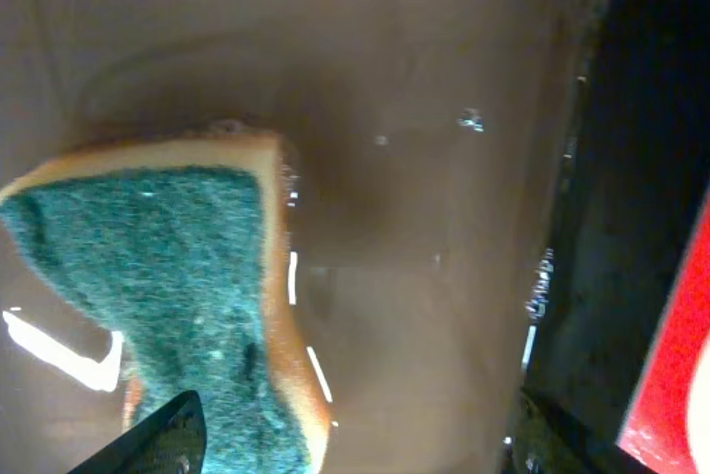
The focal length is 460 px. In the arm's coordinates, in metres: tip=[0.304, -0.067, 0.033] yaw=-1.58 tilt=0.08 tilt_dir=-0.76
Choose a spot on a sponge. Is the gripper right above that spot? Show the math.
Sponge: at (165, 308)
Where the gripper would land: (352, 311)
Gap right in the image: about -0.046 m
Gap up in the image: about 0.013 m
Image right, in the arm's axes = (cos(yaw), sin(yaw)) = (cos(-1.58), sin(-1.58)) = (-0.009, -1.000)
Image up, in the arm's axes = (-sin(yaw), cos(yaw)) = (1.000, -0.009)
Move = gap right * image right + gap up * image up = -0.046 * (-0.009, -1.000) + 0.013 * (1.000, -0.009) = (0.013, 0.046) m
Goal = tip + move = (0.304, -0.067) + (0.013, 0.046) = (0.317, -0.021) m
Length of the move = sqrt(0.013^2 + 0.046^2) = 0.048 m
Lined up (within 0.02 m)? 0.048 >= 0.02, so no
